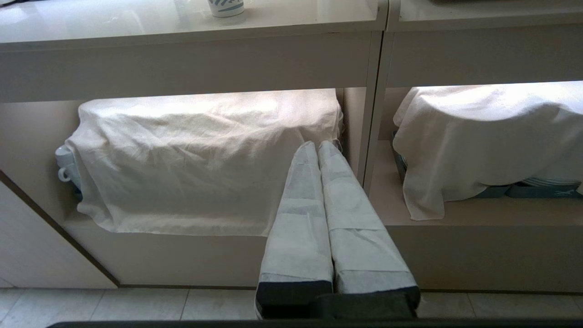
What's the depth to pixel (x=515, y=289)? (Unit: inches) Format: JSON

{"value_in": 38.3}

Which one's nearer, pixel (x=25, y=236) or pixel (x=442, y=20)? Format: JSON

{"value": "pixel (x=442, y=20)"}

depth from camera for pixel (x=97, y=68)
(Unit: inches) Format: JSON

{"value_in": 18.8}

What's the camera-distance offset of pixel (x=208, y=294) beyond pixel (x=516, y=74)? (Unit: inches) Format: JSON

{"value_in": 24.2}

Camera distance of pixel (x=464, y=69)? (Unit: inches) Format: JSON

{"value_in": 17.9}

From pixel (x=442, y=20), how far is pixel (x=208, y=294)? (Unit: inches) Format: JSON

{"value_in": 42.1}

